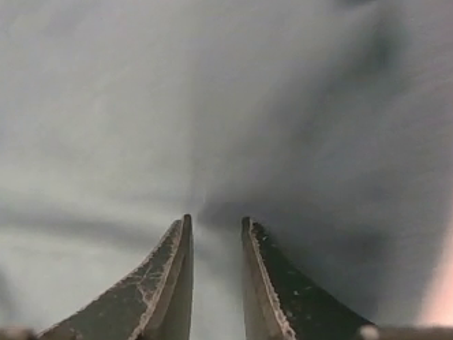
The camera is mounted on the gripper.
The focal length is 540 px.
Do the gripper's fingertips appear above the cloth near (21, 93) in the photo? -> no
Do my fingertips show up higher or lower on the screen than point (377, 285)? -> higher
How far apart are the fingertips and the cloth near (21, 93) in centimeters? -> 8.3 cm
